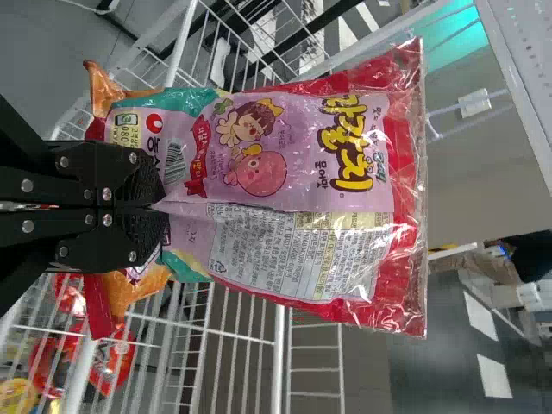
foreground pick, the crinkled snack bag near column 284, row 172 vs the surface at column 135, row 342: crinkled snack bag near column 284, row 172
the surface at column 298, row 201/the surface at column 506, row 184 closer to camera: surface at column 298, row 201
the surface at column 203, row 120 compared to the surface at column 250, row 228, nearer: surface at column 250, row 228
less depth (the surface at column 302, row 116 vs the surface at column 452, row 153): surface at column 302, row 116
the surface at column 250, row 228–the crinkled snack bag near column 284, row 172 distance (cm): 3.2
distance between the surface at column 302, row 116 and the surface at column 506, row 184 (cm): 161.5
